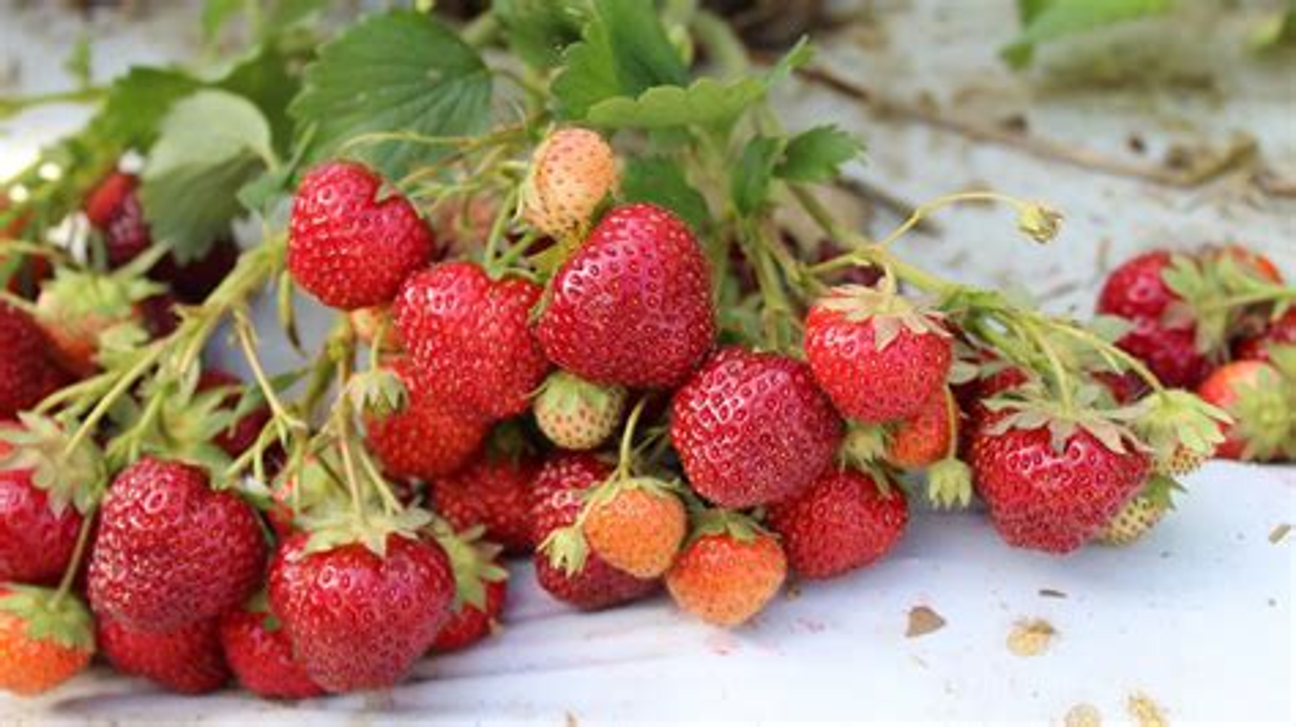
Query: What length does the unripe strawberry at 570,181 have? (in cm) Digits only.
Result: 2.2
Query: For my lab report, what is the width of the red strawberry at 362,608? (in cm) Digits only.
Result: 3.5
Query: Length of the green calyx at 884,312 (longest side)? (in cm) Digits only.
Result: 2.4
Query: Please check if the strawberry at 632,302's width goes beyond 2 centimetres. Reply YES or NO.
Result: YES
